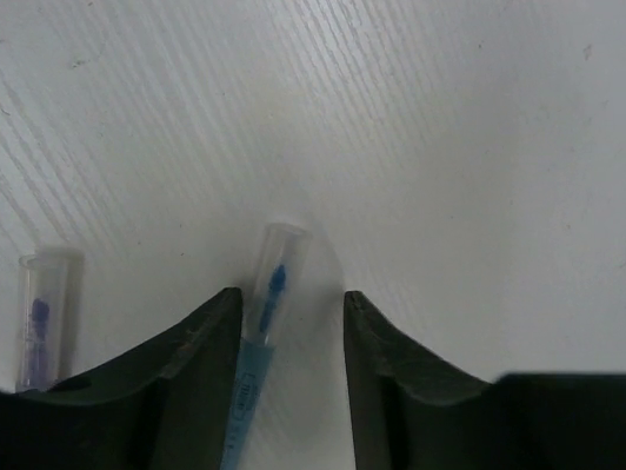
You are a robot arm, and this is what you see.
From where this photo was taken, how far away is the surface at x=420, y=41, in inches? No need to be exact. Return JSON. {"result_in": 6}
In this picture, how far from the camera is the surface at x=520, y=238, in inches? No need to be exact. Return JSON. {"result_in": 6}
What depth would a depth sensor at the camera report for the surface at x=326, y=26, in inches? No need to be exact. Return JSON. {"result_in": 5}
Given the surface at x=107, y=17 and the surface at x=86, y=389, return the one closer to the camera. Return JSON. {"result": "surface at x=86, y=389"}
